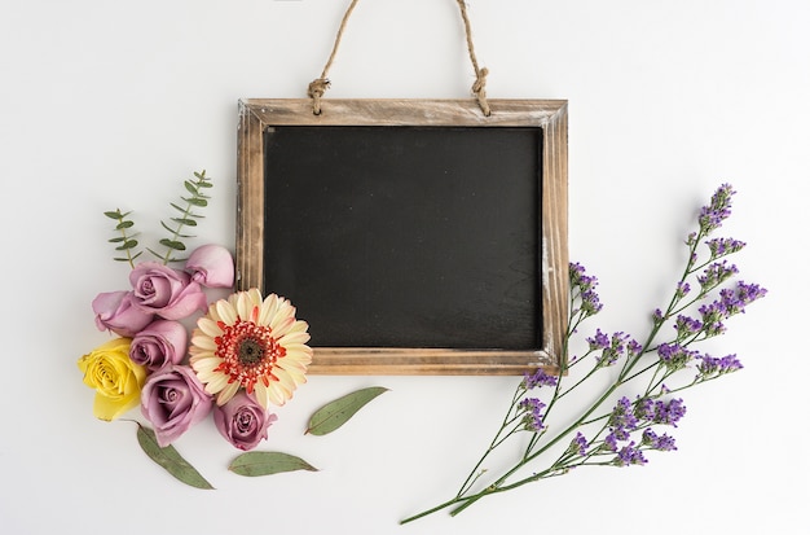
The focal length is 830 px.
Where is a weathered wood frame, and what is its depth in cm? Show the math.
Position in the image: (419, 117)
Edge pixels: (238, 140), (567, 285)
Span in pixels = sqrt((567 - 238)^2 + (285 - 140)^2) = 360 px
True span: about 26.8 cm
Distance = focal length * true span / span in pixels = 830 * 26.8 / 360 = 61.8 cm
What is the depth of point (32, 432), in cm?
62.8
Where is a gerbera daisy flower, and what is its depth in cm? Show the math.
Position in the image: (251, 349)
Edge pixels: (192, 341), (311, 355)
Span in pixels = sqrt((311 - 192)^2 + (355 - 341)^2) = 120 px
True span: about 8.6 cm
Distance = focal length * true span / span in pixels = 830 * 8.6 / 120 = 59.5 cm
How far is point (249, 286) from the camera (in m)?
0.614
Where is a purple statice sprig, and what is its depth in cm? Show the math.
Position in the image: (623, 371)
Edge pixels: (403, 521), (744, 246)
Span in pixels = sqrt((744 - 403)^2 + (521 - 246)^2) = 438 px
True span: about 32.8 cm
Distance = focal length * true span / span in pixels = 830 * 32.8 / 438 = 62.2 cm
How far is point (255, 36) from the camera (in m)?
0.629
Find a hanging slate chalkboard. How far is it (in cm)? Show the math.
Position in the image: (410, 229)
Edge pixels: (240, 180), (566, 276)
Span in pixels = sqrt((566 - 240)^2 + (276 - 180)^2) = 340 px
True span: about 25.5 cm
Distance = focal length * true span / span in pixels = 830 * 25.5 / 340 = 62.2 cm
